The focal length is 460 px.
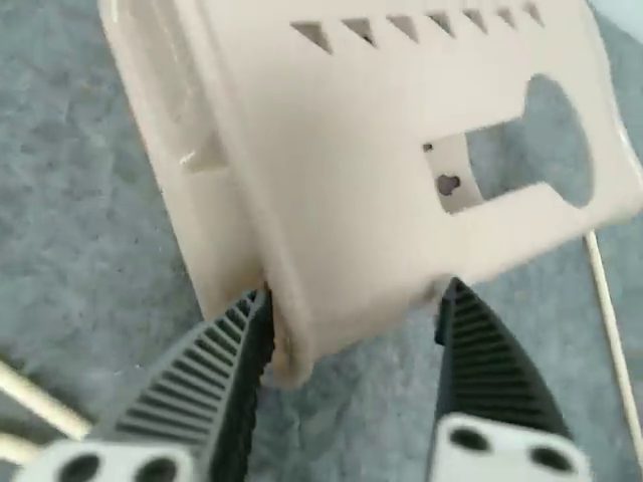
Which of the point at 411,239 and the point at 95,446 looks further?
the point at 411,239

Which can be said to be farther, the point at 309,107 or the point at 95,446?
the point at 309,107

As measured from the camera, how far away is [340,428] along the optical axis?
0.532 feet

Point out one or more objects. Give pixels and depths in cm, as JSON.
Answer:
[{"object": "basket", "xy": [382, 171], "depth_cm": 12.8}]

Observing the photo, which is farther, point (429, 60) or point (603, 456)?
point (603, 456)

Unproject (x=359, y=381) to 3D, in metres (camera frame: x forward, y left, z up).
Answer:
(0.167, -0.017, -0.053)

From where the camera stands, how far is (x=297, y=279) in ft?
0.370

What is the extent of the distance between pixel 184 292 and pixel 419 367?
9.4 centimetres

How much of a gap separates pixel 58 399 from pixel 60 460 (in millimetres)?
71

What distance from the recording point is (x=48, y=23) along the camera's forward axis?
0.458 ft

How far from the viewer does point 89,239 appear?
0.454ft

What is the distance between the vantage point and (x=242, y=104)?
111mm

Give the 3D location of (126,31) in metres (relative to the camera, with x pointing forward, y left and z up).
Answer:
(0.146, 0.059, 0.065)

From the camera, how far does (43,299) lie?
13.2 centimetres

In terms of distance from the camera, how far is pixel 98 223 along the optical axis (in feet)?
0.459

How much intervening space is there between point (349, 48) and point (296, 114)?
0.088 ft

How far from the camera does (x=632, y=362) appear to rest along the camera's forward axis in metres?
0.226

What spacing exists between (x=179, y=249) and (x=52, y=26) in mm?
78
